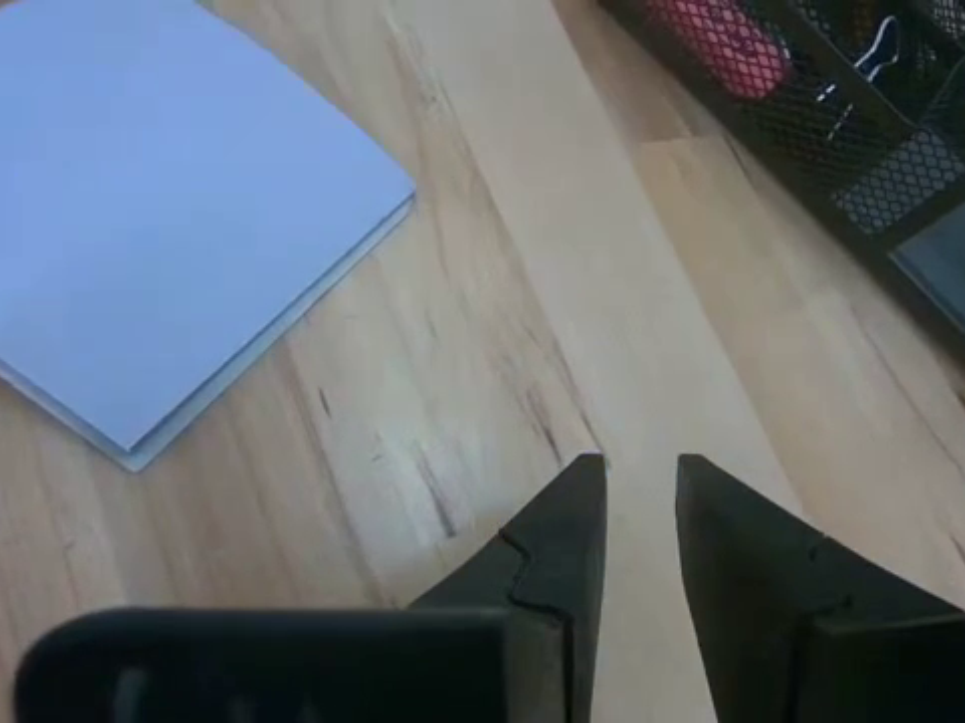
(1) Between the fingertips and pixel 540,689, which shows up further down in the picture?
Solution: Pixel 540,689.
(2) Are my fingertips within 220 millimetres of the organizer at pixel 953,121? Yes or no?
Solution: Yes.
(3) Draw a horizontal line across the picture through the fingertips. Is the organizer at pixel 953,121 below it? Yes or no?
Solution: No.
